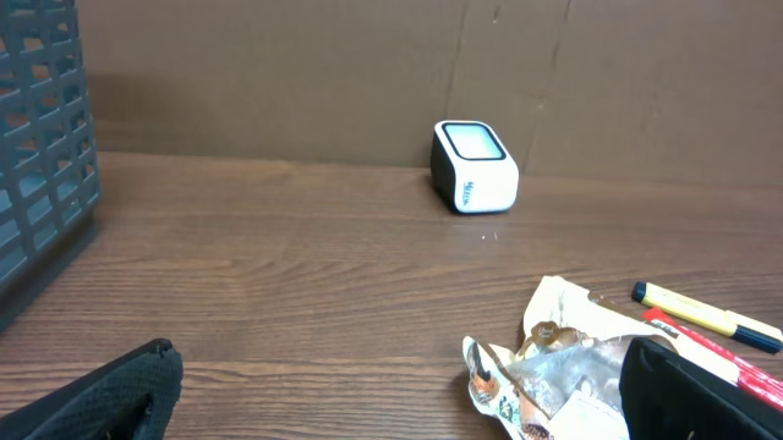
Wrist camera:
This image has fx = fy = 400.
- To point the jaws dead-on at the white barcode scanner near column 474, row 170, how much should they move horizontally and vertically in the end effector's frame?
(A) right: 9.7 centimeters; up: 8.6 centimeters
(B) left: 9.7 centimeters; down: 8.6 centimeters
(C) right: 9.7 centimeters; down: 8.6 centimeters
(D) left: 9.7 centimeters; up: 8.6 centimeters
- C
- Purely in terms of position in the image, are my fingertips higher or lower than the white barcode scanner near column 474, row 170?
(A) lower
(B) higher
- A
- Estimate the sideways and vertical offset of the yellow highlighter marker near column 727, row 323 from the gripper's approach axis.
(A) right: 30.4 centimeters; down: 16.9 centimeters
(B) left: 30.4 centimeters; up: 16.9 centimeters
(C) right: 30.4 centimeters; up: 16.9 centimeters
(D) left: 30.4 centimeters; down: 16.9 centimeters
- A
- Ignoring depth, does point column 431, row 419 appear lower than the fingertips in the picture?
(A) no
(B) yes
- B
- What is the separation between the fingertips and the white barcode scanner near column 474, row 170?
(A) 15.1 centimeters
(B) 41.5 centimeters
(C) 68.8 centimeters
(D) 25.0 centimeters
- B
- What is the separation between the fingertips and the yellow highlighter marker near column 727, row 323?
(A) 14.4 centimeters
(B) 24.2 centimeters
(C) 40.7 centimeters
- C
